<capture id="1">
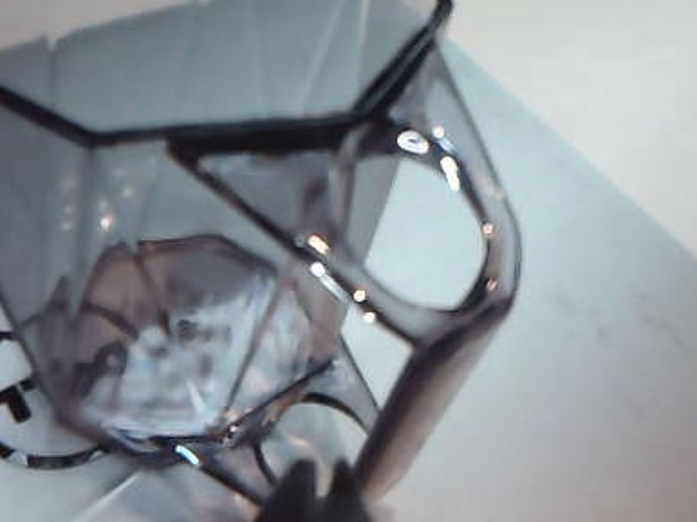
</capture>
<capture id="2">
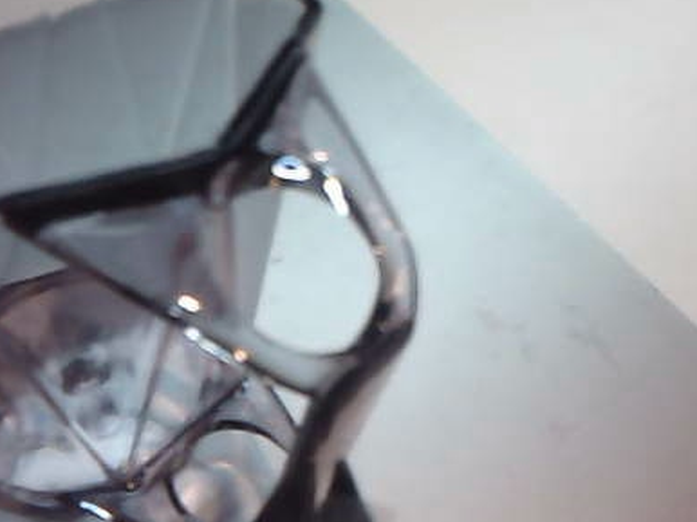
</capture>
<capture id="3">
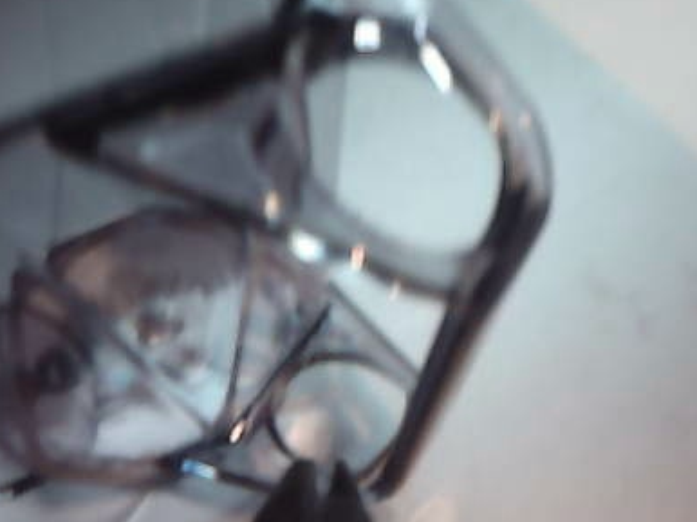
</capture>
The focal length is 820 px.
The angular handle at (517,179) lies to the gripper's right.
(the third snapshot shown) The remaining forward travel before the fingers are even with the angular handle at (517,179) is 10.7 cm.
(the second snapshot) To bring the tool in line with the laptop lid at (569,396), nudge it right.
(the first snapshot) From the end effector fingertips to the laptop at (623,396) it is 12.8 cm.
